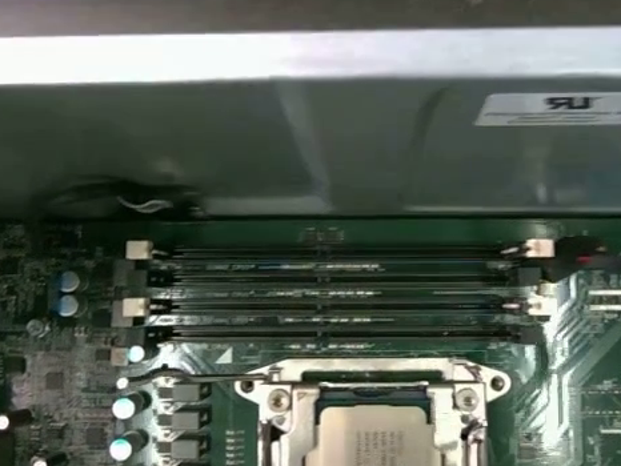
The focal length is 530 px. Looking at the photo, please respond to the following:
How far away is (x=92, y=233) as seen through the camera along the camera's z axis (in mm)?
213

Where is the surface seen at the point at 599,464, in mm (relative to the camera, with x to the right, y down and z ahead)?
(108, 86, 182)

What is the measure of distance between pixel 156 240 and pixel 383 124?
128 mm

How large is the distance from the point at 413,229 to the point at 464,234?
0.76 inches

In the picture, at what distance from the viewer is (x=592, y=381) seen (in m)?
0.187

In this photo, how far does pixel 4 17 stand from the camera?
0.062 meters

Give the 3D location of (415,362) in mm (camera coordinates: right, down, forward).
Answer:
(39, 49, 192)

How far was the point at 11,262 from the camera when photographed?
0.701ft

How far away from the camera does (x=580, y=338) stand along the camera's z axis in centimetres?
18.9

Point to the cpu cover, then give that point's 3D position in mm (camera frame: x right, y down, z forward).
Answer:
(277,449), at (-12, 79, 189)

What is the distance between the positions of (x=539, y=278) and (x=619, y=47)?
13.5 cm

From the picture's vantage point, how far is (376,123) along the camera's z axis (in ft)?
0.354

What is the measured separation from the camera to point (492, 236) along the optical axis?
19.6 cm

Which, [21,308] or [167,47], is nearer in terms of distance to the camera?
[167,47]

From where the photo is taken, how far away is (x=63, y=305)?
0.202 m

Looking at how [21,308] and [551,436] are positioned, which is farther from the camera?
[21,308]

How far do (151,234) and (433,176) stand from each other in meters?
0.115

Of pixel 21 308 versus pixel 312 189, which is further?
pixel 21 308
